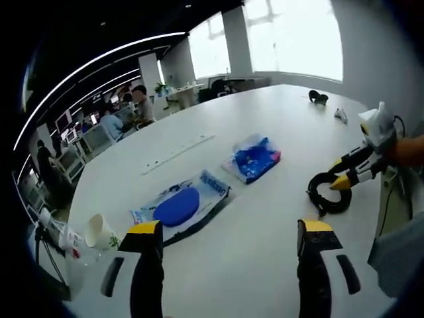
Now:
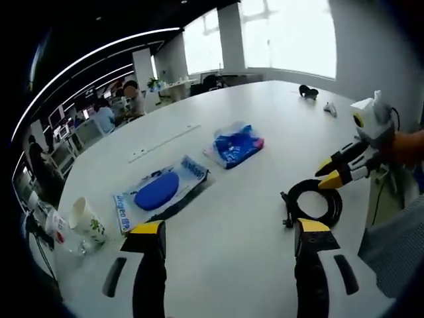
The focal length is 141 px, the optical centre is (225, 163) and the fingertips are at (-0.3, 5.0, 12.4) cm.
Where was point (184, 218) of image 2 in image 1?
[206, 235]
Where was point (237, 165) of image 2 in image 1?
[256, 180]
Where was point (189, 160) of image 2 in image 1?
[209, 175]
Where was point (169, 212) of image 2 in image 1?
[191, 229]
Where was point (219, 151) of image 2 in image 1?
[239, 165]
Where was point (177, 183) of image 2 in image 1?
[198, 200]
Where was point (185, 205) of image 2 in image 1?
[207, 222]
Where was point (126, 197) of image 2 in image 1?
[145, 212]
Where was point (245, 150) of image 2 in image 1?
[263, 164]
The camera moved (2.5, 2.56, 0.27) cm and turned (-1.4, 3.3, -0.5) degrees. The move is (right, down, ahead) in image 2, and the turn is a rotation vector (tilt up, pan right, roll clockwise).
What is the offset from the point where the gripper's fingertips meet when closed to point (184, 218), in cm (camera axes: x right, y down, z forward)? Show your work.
Same point in image 1: (206, 235)
Lens distortion: too large to triangulate
Depth by eye ≈ 21.8 cm
Right of the camera ≈ -6.9 cm
Down from the camera ≈ 9.4 cm
Offset = (right, down, depth) - fingertips = (-6.9, 9.4, 21.8) - (-0.3, 5.0, 12.4) = (-6.6, 4.4, 9.4) cm
Between the fingers? no
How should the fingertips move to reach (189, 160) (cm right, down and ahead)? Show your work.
Same point in image 1: (209, 175)
Lens distortion: small
Corrected for the turn = (209, 175) rotated by (1.4, -3.3, 0.5) degrees = (201, 171)
Shift in x = 201 - 189 = 12 px
Pixels from centre = 201 - 225 = -24 px
Depth = (focal length * move right - pixels from centre * move ahead) / shift = (141 * 2.5 - (-24) * 0.27) / 12 = (352.5 - (-6.48)) / 12 = 358.98 / 12 = 29.9 cm
Right of the camera = (x - centre x) * depth / focal length = (189 - 225) * 29.9 / 141 = -7.6 cm
Down from the camera = (y - centre y) * depth / focal length = (160 - 163) * 29.9 / 141 = -0.6 cm
Offset = (right, down, depth) - fingertips = (-7.6, -0.6, 29.9) - (-0.3, 5.0, 12.4) = (-7.3, -5.6, 17.5) cm
Between the fingers? no
